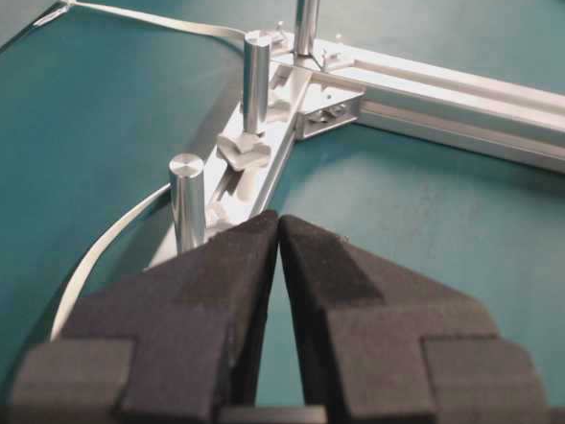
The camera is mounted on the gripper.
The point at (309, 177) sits 320 millimeters from the camera.
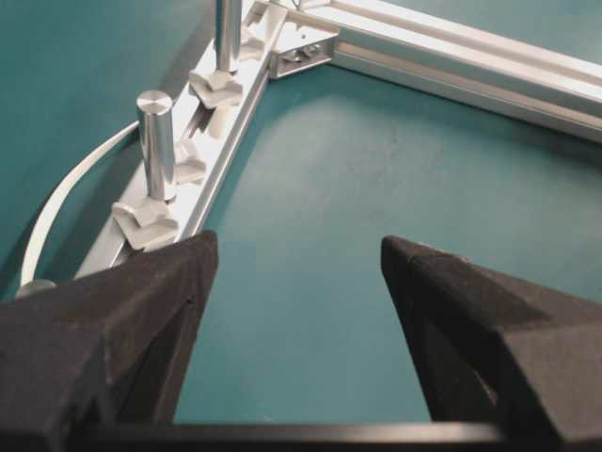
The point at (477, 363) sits 99 millimeters from the camera.
